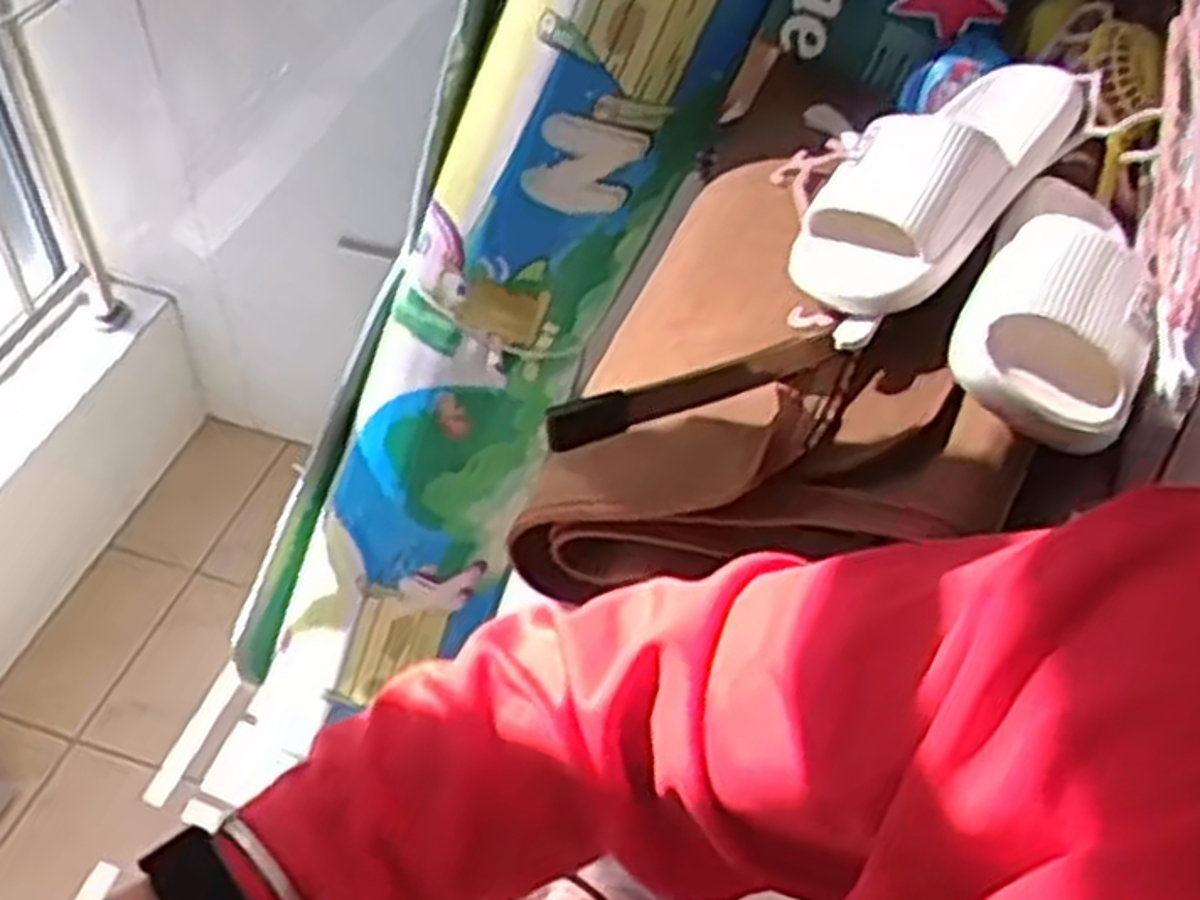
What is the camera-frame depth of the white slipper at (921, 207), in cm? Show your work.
Opposite edges: (1045, 65), (822, 305)
Physical span parallel to the image plane ≈ 21.2 cm
Apparent span = √((1045 − 822)² + (305 − 65)²) = 328 px
Focal length ≈ 1240 px
Distance from the camera = focal length × physical span / apparent span = 1240 × 21.2 / 328 = 80.1 cm
